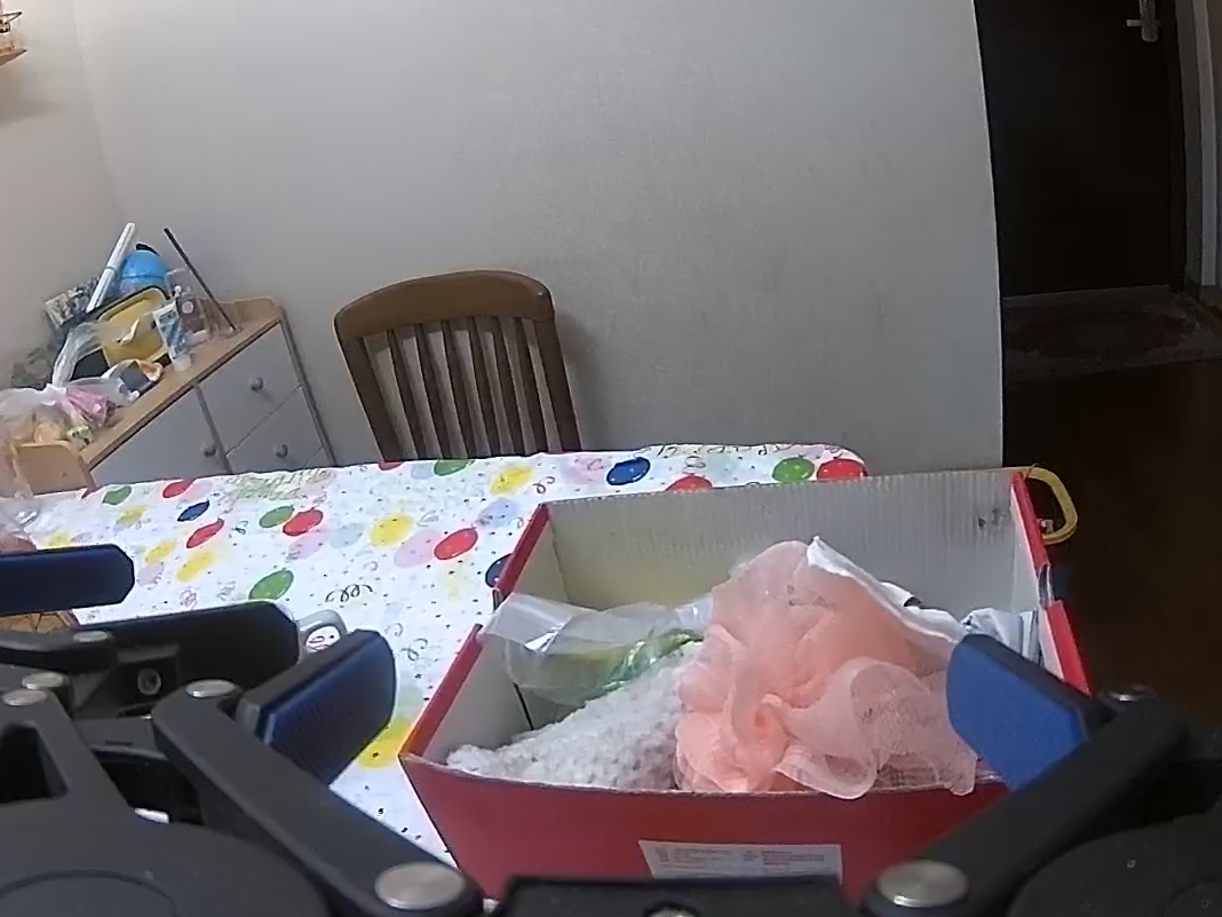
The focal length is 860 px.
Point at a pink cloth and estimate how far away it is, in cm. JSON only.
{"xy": [817, 681], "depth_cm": 28.2}
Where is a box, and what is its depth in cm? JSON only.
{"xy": [957, 537], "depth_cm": 44.0}
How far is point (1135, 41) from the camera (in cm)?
230.8
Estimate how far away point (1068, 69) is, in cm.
238.8
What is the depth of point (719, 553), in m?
0.472
